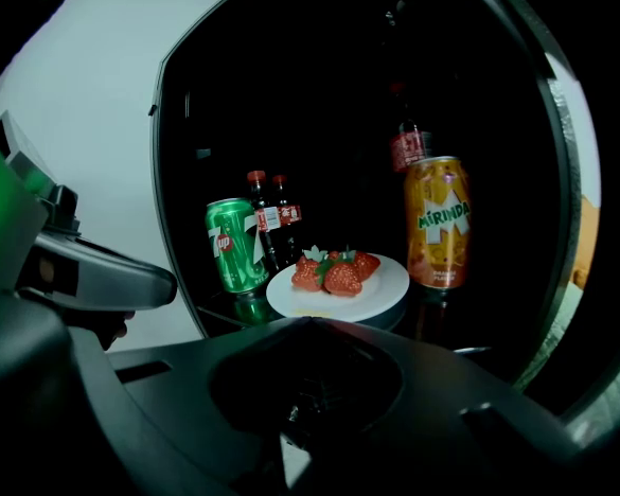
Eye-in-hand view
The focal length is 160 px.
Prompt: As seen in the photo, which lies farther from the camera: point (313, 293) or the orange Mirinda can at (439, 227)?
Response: Point (313, 293).

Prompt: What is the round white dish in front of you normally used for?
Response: It is normally used for holding or serving food.

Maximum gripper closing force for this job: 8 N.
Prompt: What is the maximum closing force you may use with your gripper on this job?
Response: The maximum gripper closing force is 8 N.

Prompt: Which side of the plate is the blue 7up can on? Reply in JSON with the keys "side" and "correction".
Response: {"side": "left", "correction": "The 7up can is green, not blue."}

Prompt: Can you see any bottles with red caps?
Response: Yes, there are bottles with red caps in view.

